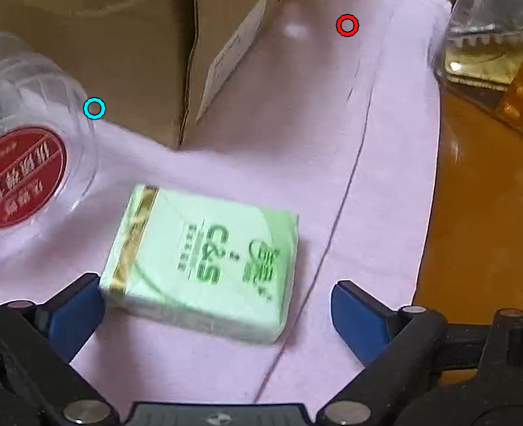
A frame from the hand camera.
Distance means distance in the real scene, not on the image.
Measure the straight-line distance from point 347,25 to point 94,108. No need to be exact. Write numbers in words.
one hundred seventy-three millimetres
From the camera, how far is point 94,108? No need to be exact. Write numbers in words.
one hundred ninety-two millimetres
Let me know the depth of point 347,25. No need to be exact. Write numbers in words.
two hundred sixty-nine millimetres
